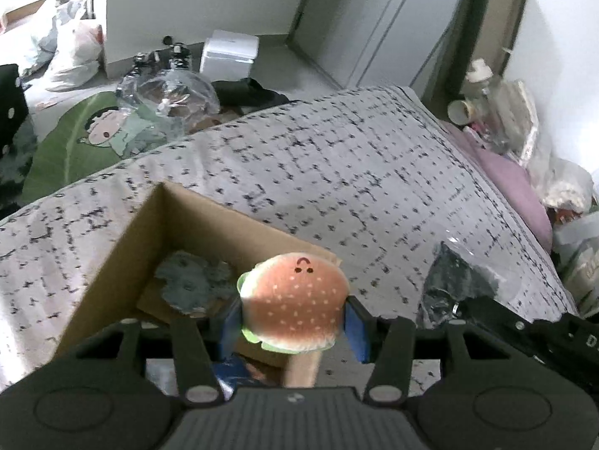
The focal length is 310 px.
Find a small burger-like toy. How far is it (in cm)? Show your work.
Position in the image: (293, 295)
Opposite edges: (288, 253), (302, 351)
Span in the image = sqrt((302 - 288)**2 + (351 - 253)**2) = 99 px
Real span ~ 4.5 cm
Distance from the camera = focal length * real span / span in the image = 310 * 4.5 / 99 = 14.1 cm
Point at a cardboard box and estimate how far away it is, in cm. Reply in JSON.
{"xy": [174, 219], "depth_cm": 24.2}
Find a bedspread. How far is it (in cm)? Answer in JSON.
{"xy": [359, 173], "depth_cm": 39.8}
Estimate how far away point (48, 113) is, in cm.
80.3
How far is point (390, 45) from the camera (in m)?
1.000
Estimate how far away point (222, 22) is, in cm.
108.9
